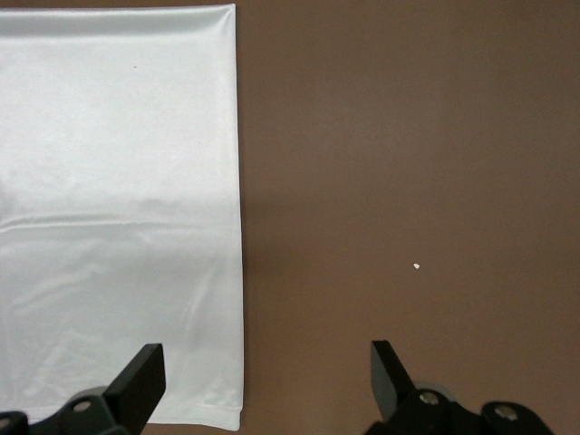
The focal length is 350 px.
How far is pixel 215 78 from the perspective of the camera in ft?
1.779

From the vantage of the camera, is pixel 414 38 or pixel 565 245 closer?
pixel 414 38

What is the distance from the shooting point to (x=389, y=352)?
0.439ft

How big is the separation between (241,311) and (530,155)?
0.536m

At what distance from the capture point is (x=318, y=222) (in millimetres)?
576

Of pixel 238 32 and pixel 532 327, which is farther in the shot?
pixel 532 327

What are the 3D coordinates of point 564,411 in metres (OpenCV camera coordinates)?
(0.485, 0.344, 0.622)

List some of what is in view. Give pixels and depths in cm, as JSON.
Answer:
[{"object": "small white crumb", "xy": [415, 265], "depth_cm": 58.5}]

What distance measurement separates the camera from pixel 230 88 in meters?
0.545

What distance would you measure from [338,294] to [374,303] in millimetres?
64

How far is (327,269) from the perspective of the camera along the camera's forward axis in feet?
1.932

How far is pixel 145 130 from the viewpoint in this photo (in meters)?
0.557

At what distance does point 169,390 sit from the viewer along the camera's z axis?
630 millimetres

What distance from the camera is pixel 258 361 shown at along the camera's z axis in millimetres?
618

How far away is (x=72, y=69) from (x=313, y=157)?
15.76 inches

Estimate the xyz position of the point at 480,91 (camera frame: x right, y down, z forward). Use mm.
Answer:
(292, -197, 539)

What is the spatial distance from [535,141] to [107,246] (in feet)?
2.350
